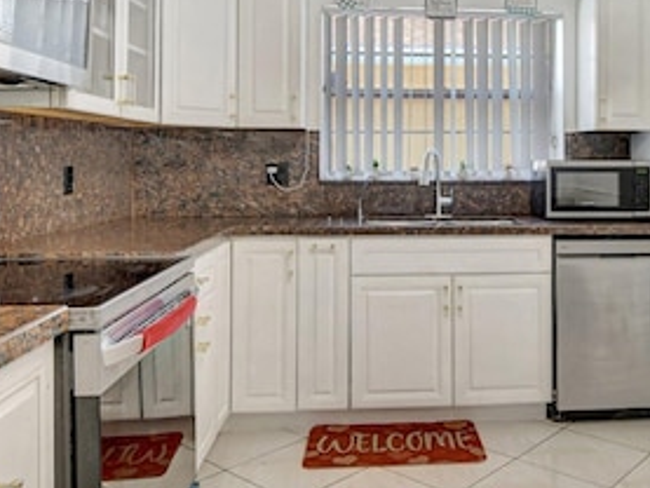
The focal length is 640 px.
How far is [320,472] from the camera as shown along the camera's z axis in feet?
8.95

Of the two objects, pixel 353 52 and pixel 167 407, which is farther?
pixel 353 52

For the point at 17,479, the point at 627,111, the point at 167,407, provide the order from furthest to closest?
1. the point at 627,111
2. the point at 167,407
3. the point at 17,479

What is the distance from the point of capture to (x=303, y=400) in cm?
314

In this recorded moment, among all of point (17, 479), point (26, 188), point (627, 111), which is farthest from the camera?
point (627, 111)

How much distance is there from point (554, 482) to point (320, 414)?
3.83ft

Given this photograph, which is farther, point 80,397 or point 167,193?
point 167,193

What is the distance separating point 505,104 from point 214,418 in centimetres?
221

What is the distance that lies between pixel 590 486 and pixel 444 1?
7.87ft

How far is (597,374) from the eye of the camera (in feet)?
9.76

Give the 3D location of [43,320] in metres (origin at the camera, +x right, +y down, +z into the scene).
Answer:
(-0.48, 0.12, 1.27)

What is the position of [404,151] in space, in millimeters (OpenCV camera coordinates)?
(473, -540, 3587)

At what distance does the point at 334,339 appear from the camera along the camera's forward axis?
10.1 feet

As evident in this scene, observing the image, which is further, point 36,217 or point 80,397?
point 36,217

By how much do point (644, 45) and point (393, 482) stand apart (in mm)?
2463

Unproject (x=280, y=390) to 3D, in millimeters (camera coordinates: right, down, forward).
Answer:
(-169, 654, 3136)

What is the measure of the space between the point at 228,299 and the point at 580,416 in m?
1.76

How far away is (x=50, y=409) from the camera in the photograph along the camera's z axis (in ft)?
4.39

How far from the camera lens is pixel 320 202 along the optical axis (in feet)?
11.9

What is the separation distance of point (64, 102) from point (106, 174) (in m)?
1.18

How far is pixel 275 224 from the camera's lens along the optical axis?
323 centimetres

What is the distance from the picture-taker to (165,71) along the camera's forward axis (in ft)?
10.2

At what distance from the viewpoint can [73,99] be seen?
87.1 inches
